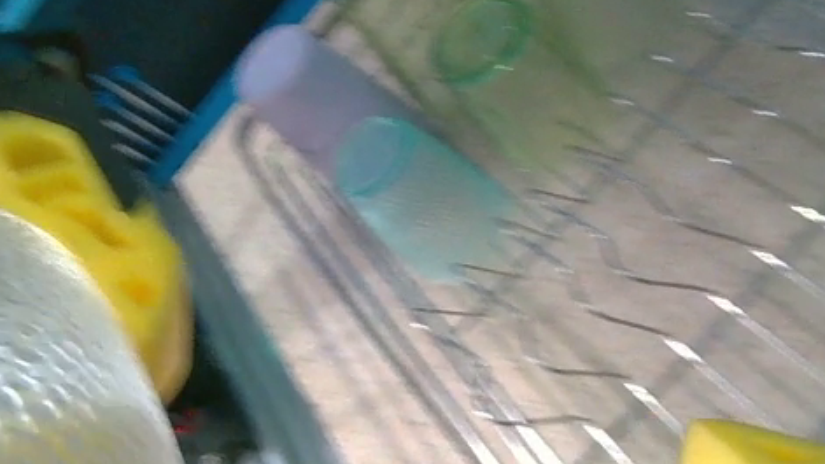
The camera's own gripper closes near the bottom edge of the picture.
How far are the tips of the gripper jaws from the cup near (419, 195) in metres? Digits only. 0.285
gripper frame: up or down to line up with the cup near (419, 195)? down
